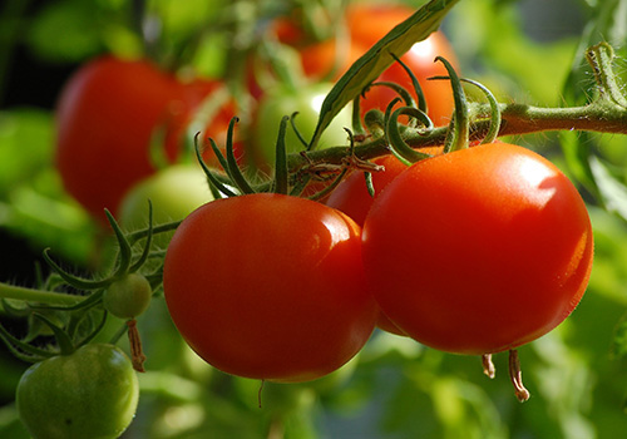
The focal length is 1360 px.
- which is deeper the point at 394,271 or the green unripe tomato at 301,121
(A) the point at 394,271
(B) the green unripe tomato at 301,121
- B
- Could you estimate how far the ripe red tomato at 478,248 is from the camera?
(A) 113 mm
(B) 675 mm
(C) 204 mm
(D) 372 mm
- D
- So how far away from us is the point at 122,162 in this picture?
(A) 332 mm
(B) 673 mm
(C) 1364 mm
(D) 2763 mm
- B
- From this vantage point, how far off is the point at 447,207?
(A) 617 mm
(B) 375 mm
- B
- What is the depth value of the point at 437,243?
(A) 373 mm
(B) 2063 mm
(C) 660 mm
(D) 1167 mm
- A
